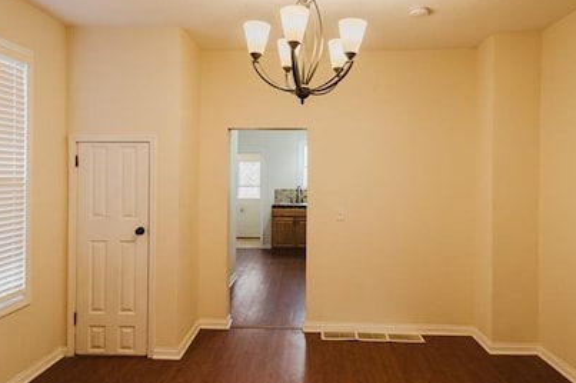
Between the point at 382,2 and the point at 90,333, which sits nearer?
the point at 382,2

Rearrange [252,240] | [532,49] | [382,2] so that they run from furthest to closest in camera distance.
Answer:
[252,240]
[532,49]
[382,2]

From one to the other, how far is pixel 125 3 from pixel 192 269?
2325 mm

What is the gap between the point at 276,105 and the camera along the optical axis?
13.7 ft

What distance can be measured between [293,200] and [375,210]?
4789 mm

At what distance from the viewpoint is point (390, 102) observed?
414 centimetres

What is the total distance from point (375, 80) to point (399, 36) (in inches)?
21.2

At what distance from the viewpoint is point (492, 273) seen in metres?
3.74

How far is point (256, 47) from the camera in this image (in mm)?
2327

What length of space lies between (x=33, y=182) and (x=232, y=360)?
2.06 meters

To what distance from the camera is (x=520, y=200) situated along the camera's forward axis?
146 inches

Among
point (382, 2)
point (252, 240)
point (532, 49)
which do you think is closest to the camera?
point (382, 2)

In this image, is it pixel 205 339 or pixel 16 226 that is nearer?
pixel 16 226

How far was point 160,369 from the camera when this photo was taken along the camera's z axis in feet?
11.2

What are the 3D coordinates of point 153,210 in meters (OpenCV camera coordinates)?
(-1.12, 0.15, 3.61)

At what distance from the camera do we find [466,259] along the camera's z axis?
4.14 m

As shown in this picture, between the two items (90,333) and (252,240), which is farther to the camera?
(252,240)

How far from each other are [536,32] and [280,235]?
578cm

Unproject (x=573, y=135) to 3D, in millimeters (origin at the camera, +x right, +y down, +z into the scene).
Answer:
(2157, -429, 3208)

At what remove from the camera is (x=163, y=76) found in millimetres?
3576

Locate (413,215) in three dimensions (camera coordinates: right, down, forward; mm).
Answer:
(1217, 222, 4165)

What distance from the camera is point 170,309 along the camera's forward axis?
363 centimetres

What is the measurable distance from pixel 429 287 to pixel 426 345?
1.73 feet
